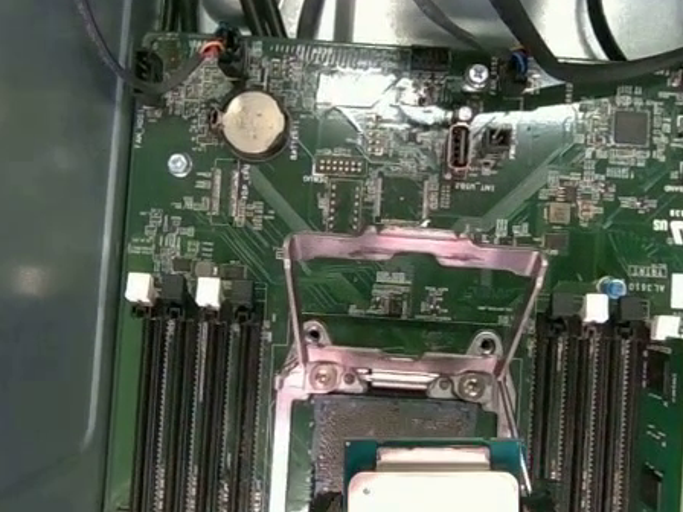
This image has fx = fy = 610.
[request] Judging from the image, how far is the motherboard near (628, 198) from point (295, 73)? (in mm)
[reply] ~117 mm.
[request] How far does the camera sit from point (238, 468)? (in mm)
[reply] ~193 mm.
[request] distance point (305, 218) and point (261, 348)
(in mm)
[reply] ~44 mm.
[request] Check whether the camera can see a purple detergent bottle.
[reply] No.
